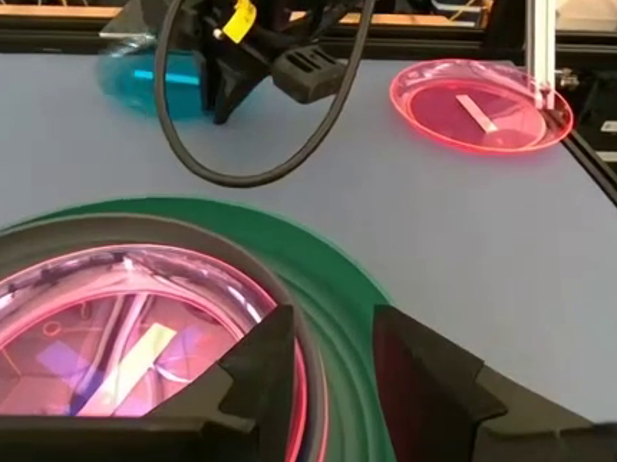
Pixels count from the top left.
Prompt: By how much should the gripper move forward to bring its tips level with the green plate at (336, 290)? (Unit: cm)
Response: 10.6 cm.

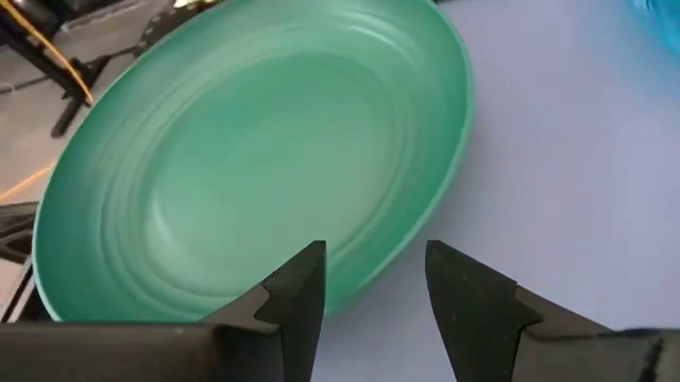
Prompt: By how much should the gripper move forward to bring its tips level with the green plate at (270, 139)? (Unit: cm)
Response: 10.8 cm.

